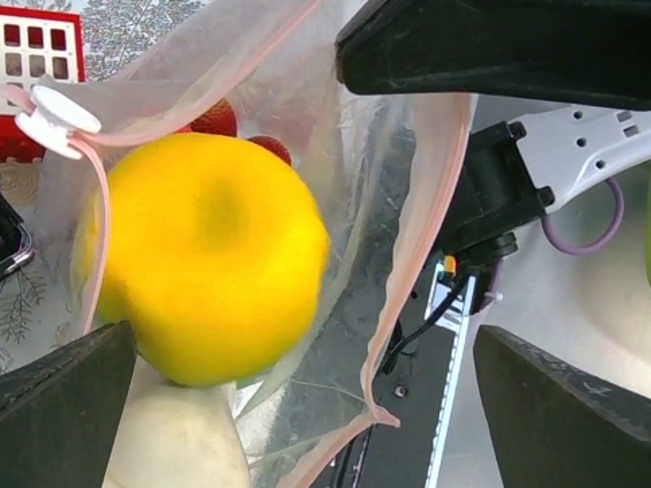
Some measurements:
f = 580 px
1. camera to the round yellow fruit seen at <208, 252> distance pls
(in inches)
The round yellow fruit seen at <208, 252> is at a depth of 5.8 in.
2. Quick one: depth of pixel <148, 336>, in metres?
The camera sees pixel <148, 336> at a depth of 0.146 m.
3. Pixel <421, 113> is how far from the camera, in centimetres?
Measured from the camera, pixel <421, 113> is 16.8 cm away.
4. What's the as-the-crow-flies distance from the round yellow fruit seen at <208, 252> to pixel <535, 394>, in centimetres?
In the real scene, the round yellow fruit seen at <208, 252> and pixel <535, 394> are separated by 8.3 cm, point to point.
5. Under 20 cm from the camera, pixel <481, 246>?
no
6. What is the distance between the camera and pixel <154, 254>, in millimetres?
From the viewpoint of this photo, pixel <154, 254> is 146 mm away.
